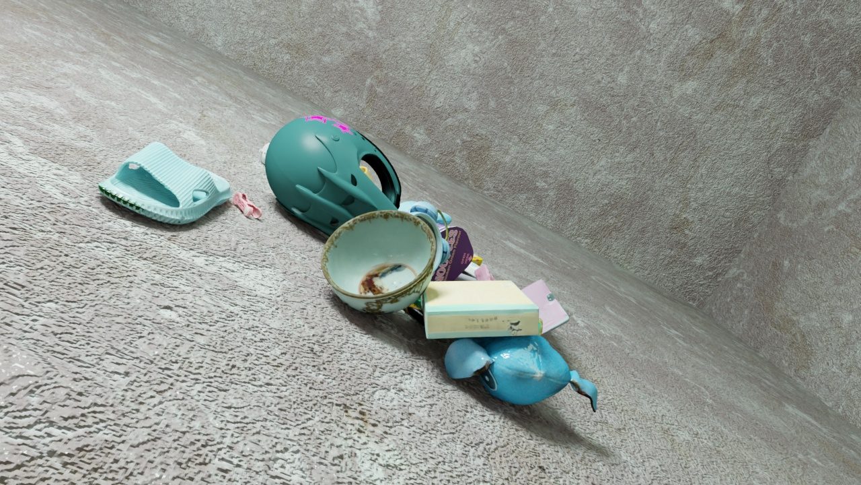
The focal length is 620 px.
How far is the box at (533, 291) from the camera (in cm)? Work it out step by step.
Opposite edges: (481, 265), (557, 327)
True span across the view ≈ 18.0 cm
Span in pixels = sqrt((557 - 481)^2 + (327 - 265)^2) = 98 px
Distance = focal length * true span / span in pixels = 620 * 18.0 / 98 = 113.9 cm
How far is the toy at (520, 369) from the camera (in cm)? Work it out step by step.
Opposite edges: (446, 369), (594, 384)
True span across the view ≈ 20.5 cm
Span in pixels = sqrt((594 - 446)^2 + (384 - 369)^2) = 149 px
Distance = focal length * true span / span in pixels = 620 * 20.5 / 149 = 85.3 cm
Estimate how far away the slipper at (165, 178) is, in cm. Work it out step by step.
Opposite edges: (99, 184), (231, 196)
True span across the view ≈ 18.6 cm
Span in pixels = sqrt((231 - 99)^2 + (196 - 184)^2) = 133 px
Distance = focal length * true span / span in pixels = 620 * 18.6 / 133 = 86.7 cm
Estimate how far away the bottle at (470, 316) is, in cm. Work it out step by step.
Opposite edges: (407, 313), (541, 325)
True span across the view ≈ 21.5 cm
Span in pixels = sqrt((541 - 407)^2 + (325 - 313)^2) = 135 px
Distance = focal length * true span / span in pixels = 620 * 21.5 / 135 = 98.7 cm
